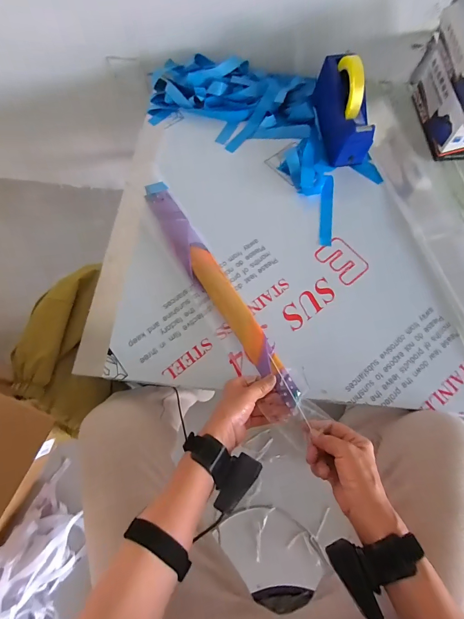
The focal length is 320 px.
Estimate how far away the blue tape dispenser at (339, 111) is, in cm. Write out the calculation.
Edge pixels: (332, 55), (351, 166)
Real size ≈ 23.0 cm
Apparent size = √((351 - 332)² + (166 - 55)²) = 113 px
Distance = focal length · real size / apparent size = 320 · 23.0 / 113 = 65.1 cm
